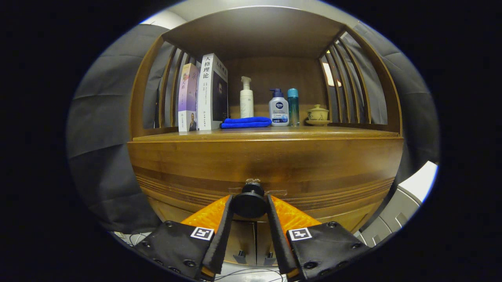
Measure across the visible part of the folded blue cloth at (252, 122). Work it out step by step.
Real size ≈ 13.5 cm
Endpoints: (221, 124), (271, 121)
Size in pixels = √((271 − 221)² + (124 − 121)²) = 50 px
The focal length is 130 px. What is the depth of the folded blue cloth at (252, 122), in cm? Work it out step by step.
Depth = focal length × real size / size in pixels = 130 × 13.5 / 50 = 35.1 cm
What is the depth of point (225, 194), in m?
0.16
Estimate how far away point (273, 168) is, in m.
0.14
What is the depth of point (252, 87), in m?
0.47
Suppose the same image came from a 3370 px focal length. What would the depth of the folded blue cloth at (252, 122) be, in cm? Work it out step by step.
Depth = focal length × real size / size in pixels = 3370 × 13.5 / 50 = 909.9 cm
